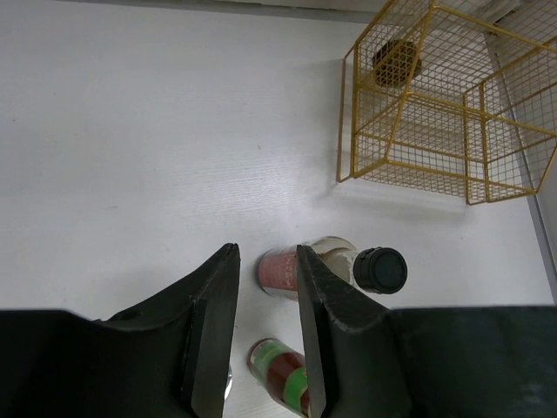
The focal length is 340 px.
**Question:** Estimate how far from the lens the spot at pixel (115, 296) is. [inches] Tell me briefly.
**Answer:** The spot at pixel (115, 296) has a depth from the camera of 15.4 in.

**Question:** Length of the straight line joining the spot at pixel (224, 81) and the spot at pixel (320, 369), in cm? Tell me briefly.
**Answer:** Between the spot at pixel (224, 81) and the spot at pixel (320, 369), the distance is 47.4 cm.

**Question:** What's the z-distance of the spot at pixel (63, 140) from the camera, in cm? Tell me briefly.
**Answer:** The depth of the spot at pixel (63, 140) is 40.1 cm.

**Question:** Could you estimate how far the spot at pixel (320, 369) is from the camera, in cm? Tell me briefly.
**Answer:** The spot at pixel (320, 369) is at a depth of 6.8 cm.

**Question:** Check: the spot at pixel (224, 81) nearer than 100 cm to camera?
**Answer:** yes

